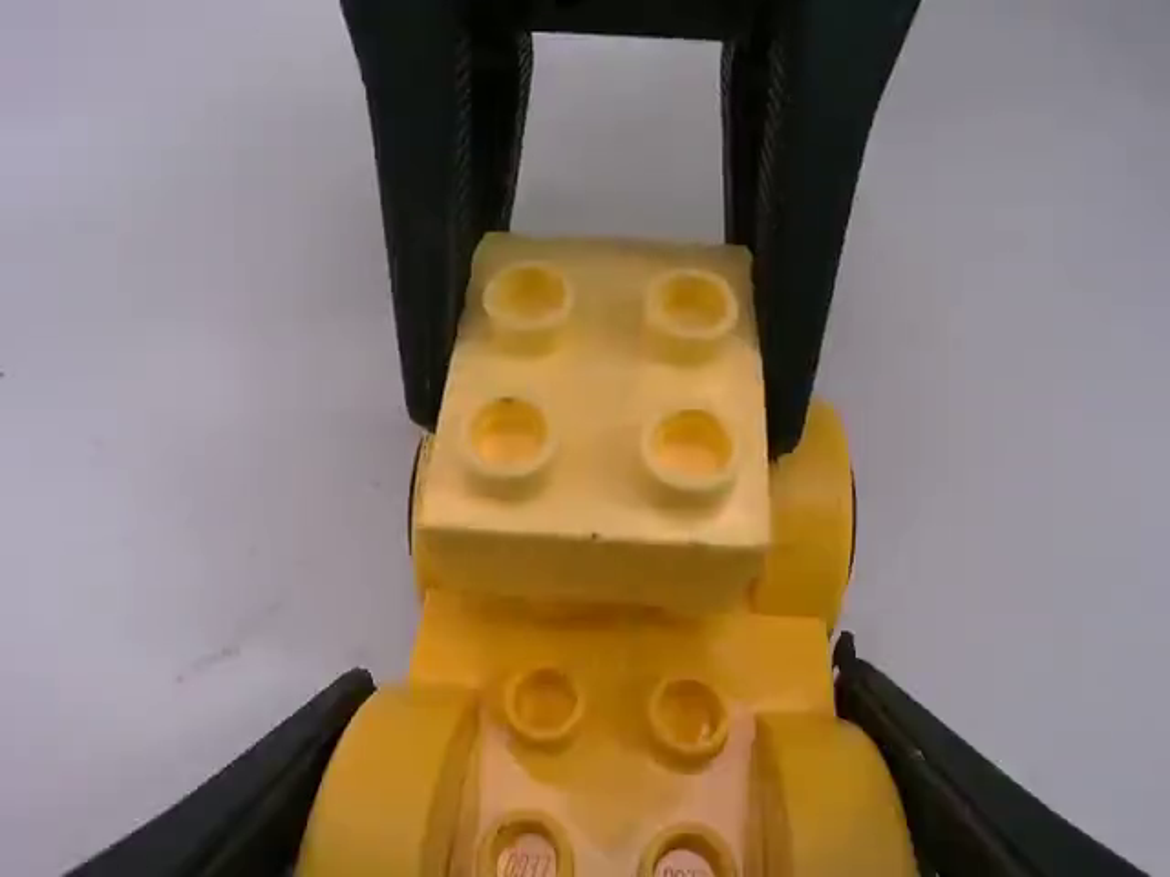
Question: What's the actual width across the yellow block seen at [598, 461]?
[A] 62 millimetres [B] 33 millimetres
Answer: [B] 33 millimetres

